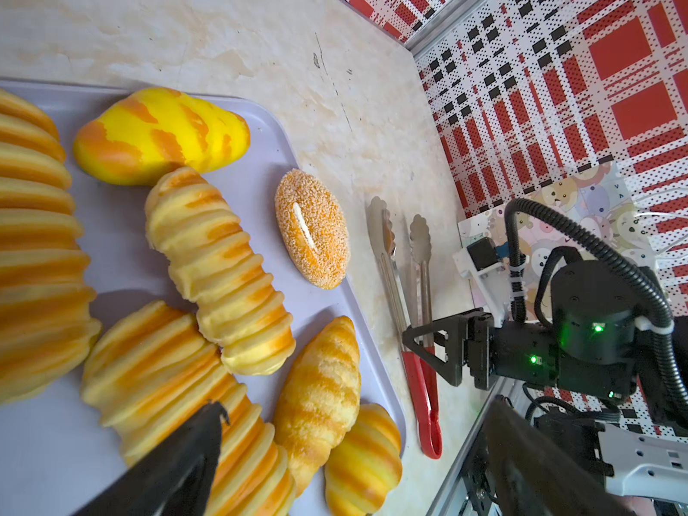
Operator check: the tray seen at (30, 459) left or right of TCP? left
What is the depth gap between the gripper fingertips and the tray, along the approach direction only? 0.027 meters
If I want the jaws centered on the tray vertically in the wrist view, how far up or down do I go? 0.062 meters down
